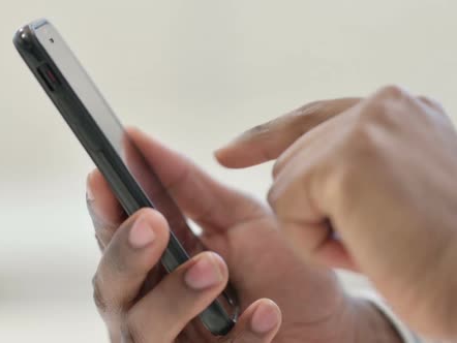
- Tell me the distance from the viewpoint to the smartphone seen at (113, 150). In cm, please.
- 35.9cm
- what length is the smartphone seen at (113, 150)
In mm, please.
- 142mm
